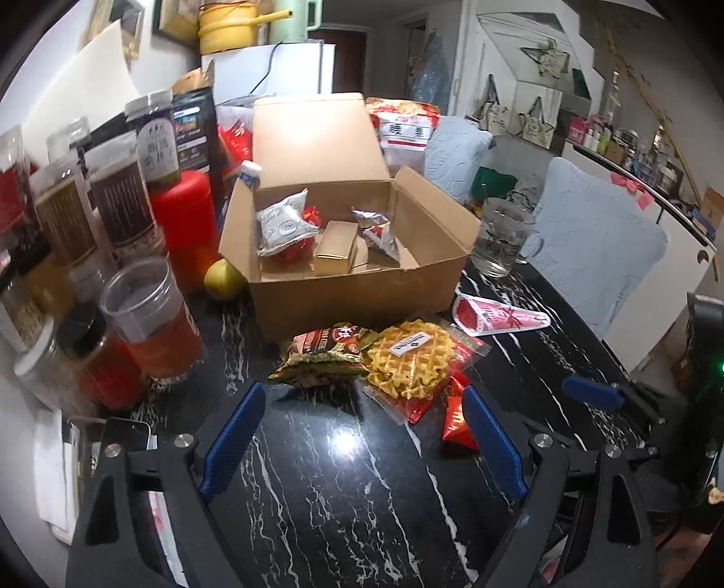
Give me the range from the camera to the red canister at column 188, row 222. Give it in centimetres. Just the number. 27.1
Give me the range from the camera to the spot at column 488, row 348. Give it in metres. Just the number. 0.311
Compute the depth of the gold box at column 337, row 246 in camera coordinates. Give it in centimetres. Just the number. 36.3
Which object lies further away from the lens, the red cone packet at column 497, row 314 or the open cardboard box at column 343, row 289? red cone packet
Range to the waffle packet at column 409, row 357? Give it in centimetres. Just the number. 24.7
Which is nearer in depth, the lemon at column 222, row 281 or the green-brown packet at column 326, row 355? green-brown packet
